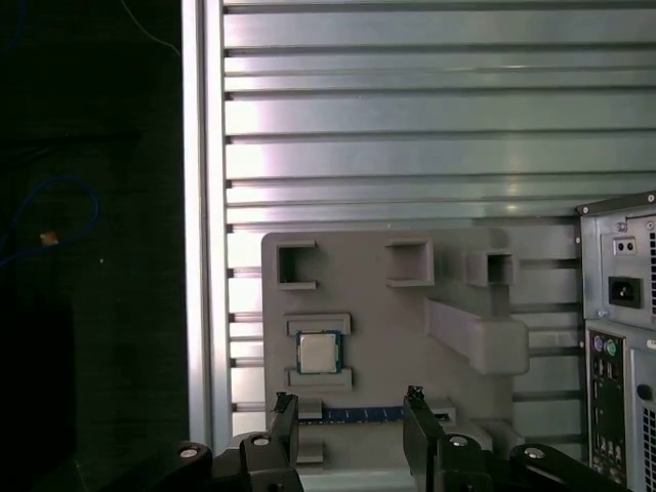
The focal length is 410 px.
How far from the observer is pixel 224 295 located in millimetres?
361

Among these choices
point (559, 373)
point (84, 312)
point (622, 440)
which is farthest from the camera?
point (84, 312)

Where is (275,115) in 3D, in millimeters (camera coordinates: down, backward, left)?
(-123, -367, 48)

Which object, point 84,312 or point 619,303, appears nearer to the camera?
point 619,303

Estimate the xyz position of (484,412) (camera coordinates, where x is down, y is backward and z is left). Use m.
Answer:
(0.143, -0.357, -0.138)

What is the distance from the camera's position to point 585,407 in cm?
36.3

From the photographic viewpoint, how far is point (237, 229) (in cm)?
36.6

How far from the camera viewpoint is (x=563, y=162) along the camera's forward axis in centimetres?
36.9

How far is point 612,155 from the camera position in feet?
1.215

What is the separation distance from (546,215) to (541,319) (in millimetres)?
95

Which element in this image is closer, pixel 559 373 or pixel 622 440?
pixel 622 440

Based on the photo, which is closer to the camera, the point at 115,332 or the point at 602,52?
the point at 602,52

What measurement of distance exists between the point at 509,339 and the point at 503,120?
23.5cm

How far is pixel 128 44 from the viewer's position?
1.222m

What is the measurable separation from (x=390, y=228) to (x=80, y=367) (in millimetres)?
1204

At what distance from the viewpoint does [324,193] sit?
36.6cm

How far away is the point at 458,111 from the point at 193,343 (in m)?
0.318

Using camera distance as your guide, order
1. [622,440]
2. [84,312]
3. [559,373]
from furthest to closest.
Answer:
[84,312] → [559,373] → [622,440]

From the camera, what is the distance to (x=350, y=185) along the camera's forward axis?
1.203 feet

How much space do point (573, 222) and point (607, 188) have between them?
46mm

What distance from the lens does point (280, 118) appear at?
367 millimetres

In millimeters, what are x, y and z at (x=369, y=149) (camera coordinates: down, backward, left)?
(-92, -367, -37)

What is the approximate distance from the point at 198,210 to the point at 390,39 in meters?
0.234
